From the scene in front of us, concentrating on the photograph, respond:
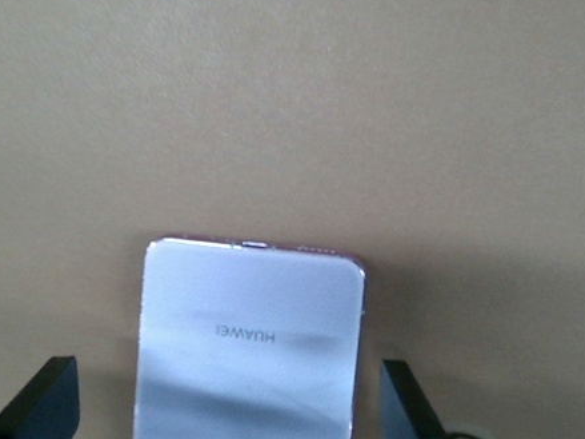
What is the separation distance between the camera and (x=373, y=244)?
18.6 centimetres

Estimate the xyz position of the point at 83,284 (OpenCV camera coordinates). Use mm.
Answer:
(-78, 24, 191)

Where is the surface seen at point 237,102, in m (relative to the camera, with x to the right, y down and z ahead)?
(-0.020, -0.042, 0.182)

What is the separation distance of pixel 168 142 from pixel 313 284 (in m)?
0.07

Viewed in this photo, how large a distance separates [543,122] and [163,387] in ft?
0.52

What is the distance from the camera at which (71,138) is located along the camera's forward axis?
18.5cm

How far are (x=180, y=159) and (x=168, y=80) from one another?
2.9cm

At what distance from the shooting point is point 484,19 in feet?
0.58

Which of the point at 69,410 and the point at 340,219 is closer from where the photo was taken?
the point at 69,410

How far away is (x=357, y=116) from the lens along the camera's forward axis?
18.1 centimetres

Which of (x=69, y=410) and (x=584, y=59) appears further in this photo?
(x=584, y=59)

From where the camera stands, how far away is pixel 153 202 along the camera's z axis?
0.613 feet

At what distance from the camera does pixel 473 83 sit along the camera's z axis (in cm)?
17.9

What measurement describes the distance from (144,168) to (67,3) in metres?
0.07

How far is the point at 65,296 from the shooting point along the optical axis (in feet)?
0.63

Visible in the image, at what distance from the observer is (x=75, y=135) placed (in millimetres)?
185

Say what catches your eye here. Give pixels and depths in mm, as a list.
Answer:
- pale lilac-white phone [247, 375]: 174 mm
